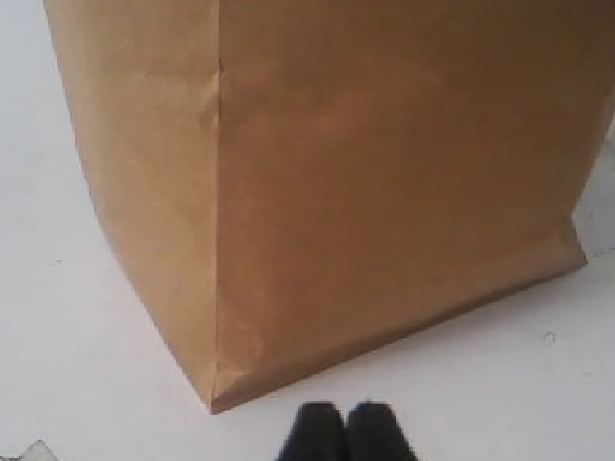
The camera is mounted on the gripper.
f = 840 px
Report the depth value at the point at (x=312, y=429).

Its depth is about 0.106 meters.

If I'm looking through this camera, how far away is the point at (x=225, y=69)?

Depth: 0.251 meters.

The point at (x=603, y=131): more than 0.28 meters from the lens or not? Return a boolean.

True

